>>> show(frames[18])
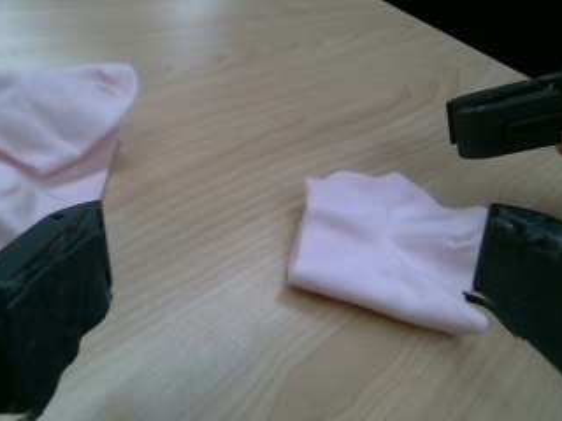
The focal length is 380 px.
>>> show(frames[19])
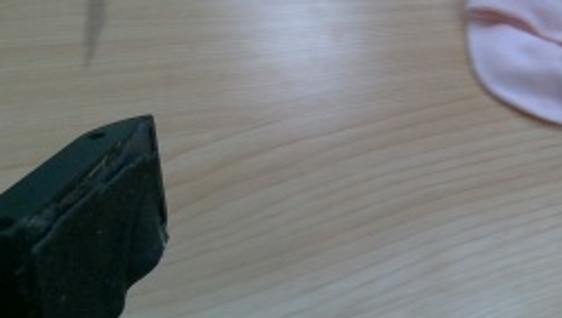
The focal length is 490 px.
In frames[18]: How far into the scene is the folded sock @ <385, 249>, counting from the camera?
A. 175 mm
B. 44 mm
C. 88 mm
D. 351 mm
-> A
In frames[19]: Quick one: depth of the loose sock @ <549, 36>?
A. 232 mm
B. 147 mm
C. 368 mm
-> A
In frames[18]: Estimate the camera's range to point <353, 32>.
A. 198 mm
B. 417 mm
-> B
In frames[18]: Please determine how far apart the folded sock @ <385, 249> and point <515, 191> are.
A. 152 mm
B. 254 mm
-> A
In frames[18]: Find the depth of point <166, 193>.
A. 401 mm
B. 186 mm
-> B
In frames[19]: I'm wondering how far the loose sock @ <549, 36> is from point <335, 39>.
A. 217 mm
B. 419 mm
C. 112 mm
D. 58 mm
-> C
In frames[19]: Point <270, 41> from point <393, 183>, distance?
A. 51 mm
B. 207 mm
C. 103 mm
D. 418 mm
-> C
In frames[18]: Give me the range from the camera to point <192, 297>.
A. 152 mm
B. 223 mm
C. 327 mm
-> A
